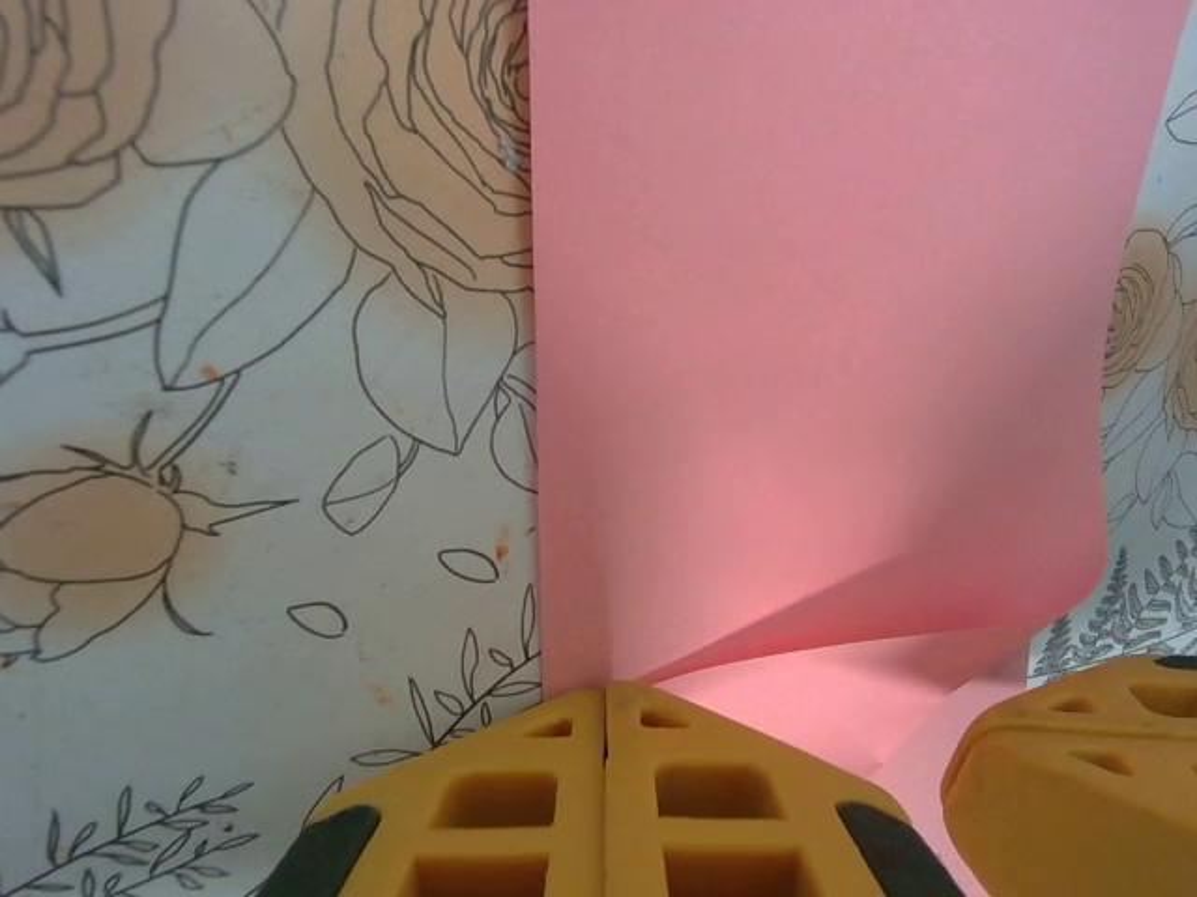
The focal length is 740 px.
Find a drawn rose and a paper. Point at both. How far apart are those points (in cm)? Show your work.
Drawn rose: pixel (418, 169), depth: about 6.2 cm
Paper: pixel (268, 397), depth: about 6.3 cm
Gap in the image plane: about 2.3 cm
Depth gap = 6.3 - 6.2 = 0.1 cm
Total distance = sqrt(gap in the image plane^2 + depth gap^2) = sqrt(2.3^2 + 0.1^2) = 2.3 cm
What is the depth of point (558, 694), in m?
0.089
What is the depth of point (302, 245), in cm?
6.0
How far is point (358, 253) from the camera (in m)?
0.063
